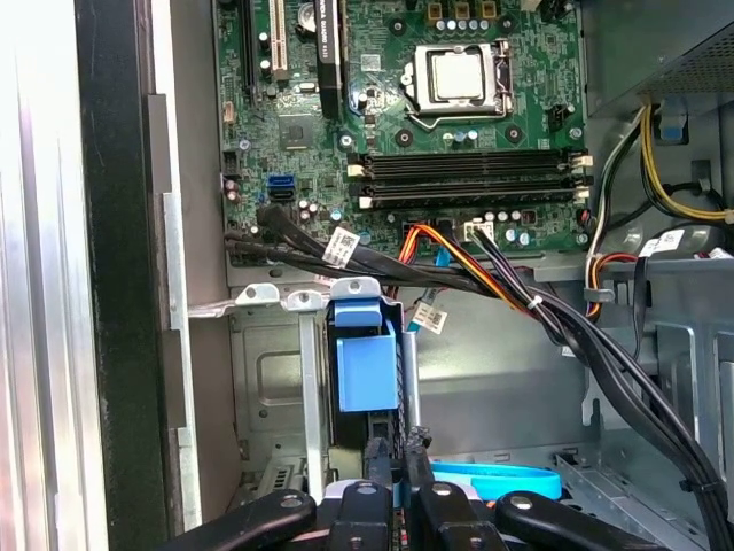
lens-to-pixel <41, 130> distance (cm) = 31
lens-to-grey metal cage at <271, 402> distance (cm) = 31
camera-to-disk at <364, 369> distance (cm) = 16
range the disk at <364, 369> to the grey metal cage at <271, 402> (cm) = 17
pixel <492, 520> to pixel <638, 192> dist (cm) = 30
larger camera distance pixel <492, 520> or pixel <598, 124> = pixel <598, 124>
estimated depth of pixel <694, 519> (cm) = 23
